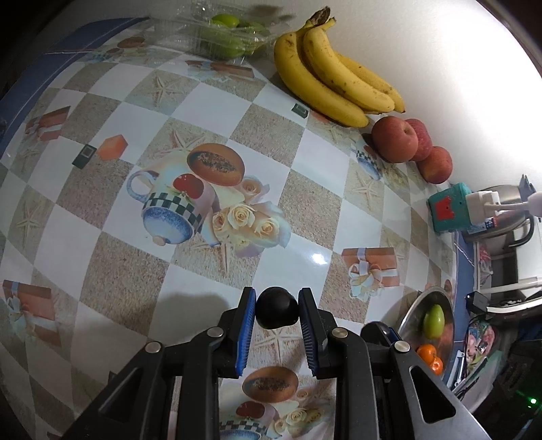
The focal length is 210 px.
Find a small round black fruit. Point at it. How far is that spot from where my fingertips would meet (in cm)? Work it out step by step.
Where the fingertips would meet: at (274, 292), depth ≈ 13.1 cm
Small round black fruit: at (277, 309), depth ≈ 11.0 cm
Forward = object depth − fingertip depth = 11.0 − 13.1 = -2.1 cm
Right of the fingertips ≈ 0.2 cm
Down from the fingertips ≈ 0.4 cm
Total distance = √(forward² + right² + down²) = √((-2.1)² + 0.2² + 0.4²) = 2.1 cm
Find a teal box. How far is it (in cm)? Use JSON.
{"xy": [449, 203], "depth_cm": 26.4}
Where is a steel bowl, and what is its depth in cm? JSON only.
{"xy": [409, 330], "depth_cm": 22.8}
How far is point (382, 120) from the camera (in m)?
0.24
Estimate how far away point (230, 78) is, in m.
0.19
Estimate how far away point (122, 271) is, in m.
0.12
